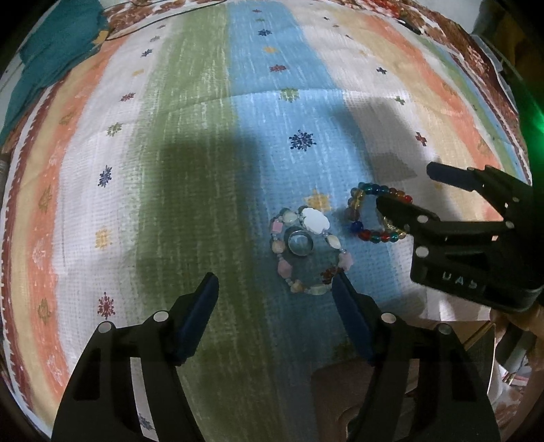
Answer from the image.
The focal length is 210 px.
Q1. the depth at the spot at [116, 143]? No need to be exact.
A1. It's 15 centimetres away.

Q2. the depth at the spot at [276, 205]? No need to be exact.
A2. It's 16 centimetres away.

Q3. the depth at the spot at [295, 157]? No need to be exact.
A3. It's 17 centimetres away.

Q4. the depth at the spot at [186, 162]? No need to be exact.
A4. It's 16 centimetres away.

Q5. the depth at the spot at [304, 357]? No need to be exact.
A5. It's 13 centimetres away.

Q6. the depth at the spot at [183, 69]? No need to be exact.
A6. It's 19 centimetres away.

